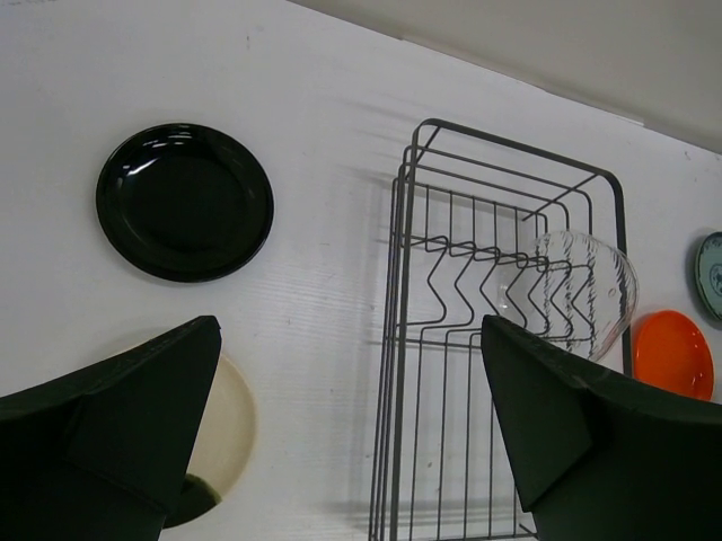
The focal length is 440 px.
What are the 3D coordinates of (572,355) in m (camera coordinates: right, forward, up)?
(0.049, 0.103, -0.019)

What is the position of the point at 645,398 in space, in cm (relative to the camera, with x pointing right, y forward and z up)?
(4.9, 7.6, -2.1)

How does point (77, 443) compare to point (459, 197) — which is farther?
point (459, 197)

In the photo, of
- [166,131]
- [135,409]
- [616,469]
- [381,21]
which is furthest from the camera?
[381,21]

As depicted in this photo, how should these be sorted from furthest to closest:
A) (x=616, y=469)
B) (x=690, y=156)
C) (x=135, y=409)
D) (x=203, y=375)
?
1. (x=690, y=156)
2. (x=203, y=375)
3. (x=135, y=409)
4. (x=616, y=469)

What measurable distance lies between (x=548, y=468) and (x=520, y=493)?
22mm

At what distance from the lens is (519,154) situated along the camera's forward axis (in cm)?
57.3

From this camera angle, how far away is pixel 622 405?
0.234 ft

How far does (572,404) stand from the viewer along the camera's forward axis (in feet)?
0.270

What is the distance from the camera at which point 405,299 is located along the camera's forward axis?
1.485 feet

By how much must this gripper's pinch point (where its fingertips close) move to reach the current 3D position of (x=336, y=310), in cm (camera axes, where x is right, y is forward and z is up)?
(-2.2, 29.9, -1.8)

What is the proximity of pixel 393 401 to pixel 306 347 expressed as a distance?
10.8 centimetres

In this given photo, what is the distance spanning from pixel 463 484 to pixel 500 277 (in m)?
0.235

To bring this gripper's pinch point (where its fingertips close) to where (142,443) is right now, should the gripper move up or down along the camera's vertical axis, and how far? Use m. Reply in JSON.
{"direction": "down", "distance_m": 0.021}

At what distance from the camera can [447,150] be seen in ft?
1.747

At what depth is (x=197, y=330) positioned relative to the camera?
0.130 metres

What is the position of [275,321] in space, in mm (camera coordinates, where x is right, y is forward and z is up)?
(-85, 424, -43)

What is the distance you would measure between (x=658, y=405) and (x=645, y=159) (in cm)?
73.6

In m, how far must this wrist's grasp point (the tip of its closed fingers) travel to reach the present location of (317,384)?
0.295

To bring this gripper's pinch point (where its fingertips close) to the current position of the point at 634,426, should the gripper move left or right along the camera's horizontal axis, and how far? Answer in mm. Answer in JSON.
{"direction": "right", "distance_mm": 45}

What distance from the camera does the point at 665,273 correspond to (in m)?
0.638

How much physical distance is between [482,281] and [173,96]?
15.06 inches

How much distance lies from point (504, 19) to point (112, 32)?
420 millimetres

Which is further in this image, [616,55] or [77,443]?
[616,55]

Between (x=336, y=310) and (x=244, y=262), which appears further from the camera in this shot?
(x=336, y=310)

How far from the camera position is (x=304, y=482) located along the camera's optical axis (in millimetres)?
408

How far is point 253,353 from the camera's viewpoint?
0.411 metres
